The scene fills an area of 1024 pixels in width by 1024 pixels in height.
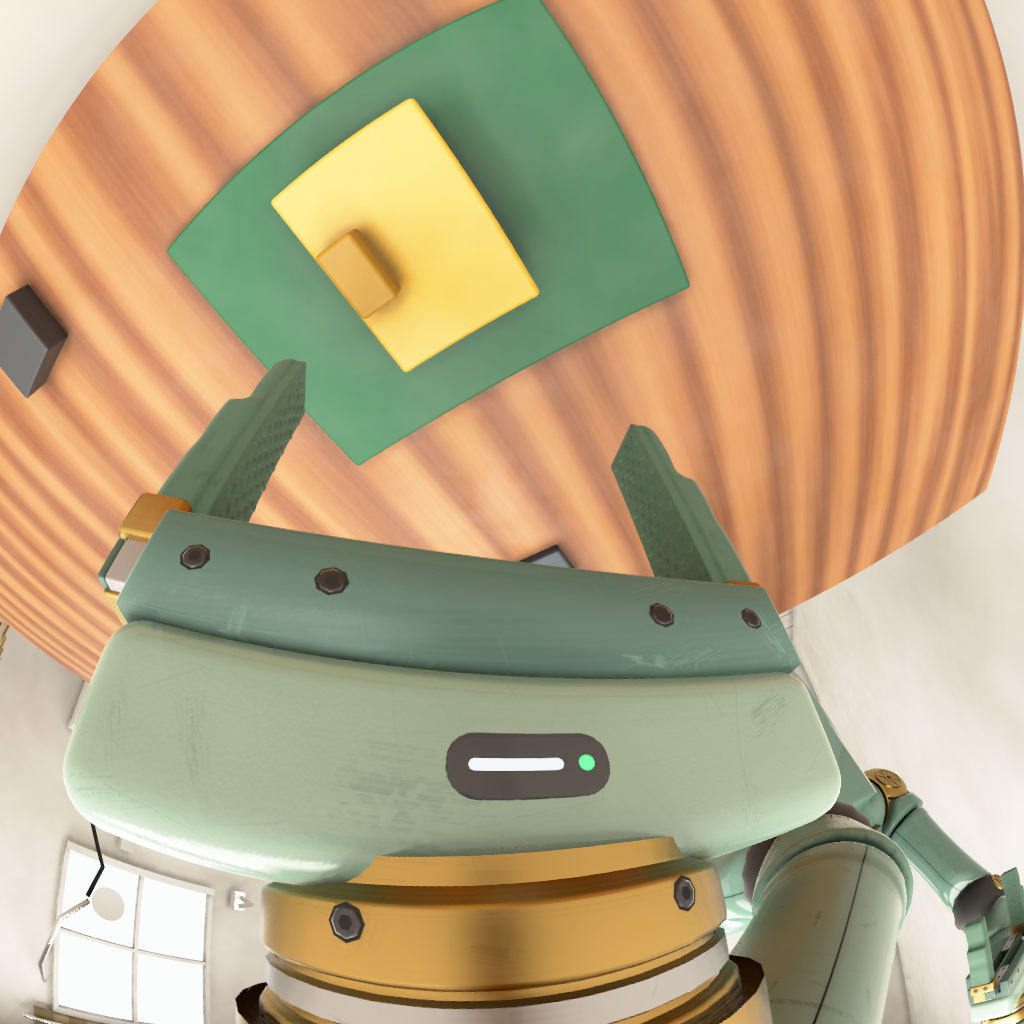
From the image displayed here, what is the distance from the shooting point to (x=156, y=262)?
15.5 centimetres

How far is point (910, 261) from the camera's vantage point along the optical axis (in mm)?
176

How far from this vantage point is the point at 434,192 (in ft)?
0.42

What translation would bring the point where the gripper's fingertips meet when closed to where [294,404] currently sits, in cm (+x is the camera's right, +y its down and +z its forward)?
(-5.2, 0.0, -2.3)

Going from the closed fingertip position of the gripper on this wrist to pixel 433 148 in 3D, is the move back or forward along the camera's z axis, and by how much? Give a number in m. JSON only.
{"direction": "back", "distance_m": 0.031}

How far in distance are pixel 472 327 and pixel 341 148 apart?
0.09m

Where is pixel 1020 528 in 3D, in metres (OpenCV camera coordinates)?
(0.707, 0.023, 0.347)

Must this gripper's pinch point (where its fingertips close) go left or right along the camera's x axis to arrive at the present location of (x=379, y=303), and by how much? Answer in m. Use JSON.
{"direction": "left", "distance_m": 0.032}

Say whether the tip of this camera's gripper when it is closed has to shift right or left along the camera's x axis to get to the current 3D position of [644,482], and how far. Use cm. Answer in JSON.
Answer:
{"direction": "right", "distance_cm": 5.6}

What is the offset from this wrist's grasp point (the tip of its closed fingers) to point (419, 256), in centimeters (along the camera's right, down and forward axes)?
(-1.9, -5.9, -0.4)

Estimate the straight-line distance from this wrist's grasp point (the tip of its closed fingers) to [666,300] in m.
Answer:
0.13

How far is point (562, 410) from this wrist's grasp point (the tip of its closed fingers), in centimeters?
10.4

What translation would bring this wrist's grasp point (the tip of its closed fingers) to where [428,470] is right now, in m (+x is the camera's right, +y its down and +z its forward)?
(-0.034, 0.009, 0.111)

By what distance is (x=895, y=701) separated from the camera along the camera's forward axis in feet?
3.13

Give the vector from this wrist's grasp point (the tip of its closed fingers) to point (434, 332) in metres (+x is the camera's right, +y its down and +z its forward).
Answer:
(-0.016, -0.037, 0.016)

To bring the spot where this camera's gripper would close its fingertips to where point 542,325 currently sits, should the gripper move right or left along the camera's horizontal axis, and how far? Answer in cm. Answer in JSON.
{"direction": "right", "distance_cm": 2.8}

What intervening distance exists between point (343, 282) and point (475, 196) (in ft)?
0.18

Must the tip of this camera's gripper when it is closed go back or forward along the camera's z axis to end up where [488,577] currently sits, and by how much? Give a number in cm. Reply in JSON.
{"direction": "back", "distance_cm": 8.2}

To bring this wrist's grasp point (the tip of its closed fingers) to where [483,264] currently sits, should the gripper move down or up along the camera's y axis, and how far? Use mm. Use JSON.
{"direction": "up", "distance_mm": 57}

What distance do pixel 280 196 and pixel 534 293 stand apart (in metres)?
0.10
